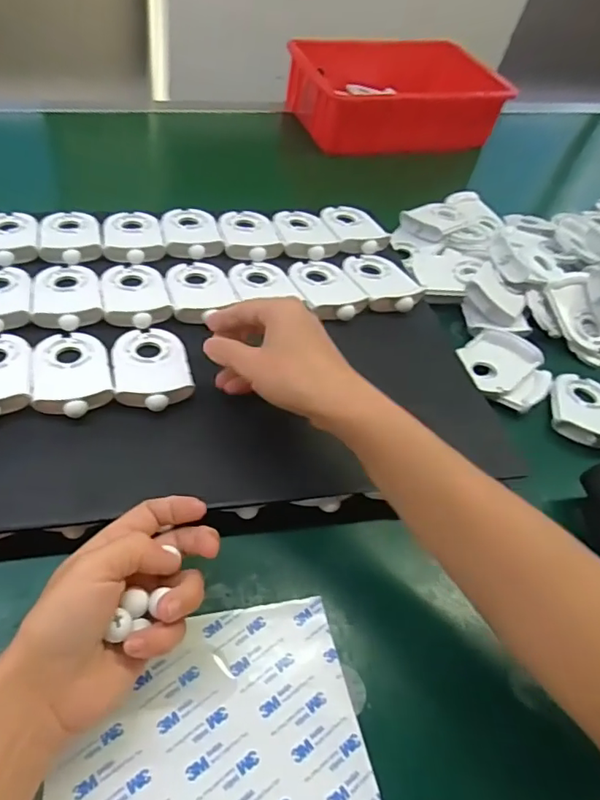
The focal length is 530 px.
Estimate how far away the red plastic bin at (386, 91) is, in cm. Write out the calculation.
Edge pixels: (285, 94), (515, 94)
Real size ≈ 35.7 cm
Apparent size = 515 − 285 = 230 px
Depth = focal length × real size ÷ apparent size = 530 × 35.7 ÷ 230 = 82.3 cm
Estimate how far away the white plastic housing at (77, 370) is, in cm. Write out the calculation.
Edge pixels: (72, 332), (72, 418)
Real size ≈ 6.6 cm
Apparent size = 418 − 332 = 86 px
Depth = focal length × real size ÷ apparent size = 530 × 6.6 ÷ 86 = 40.7 cm
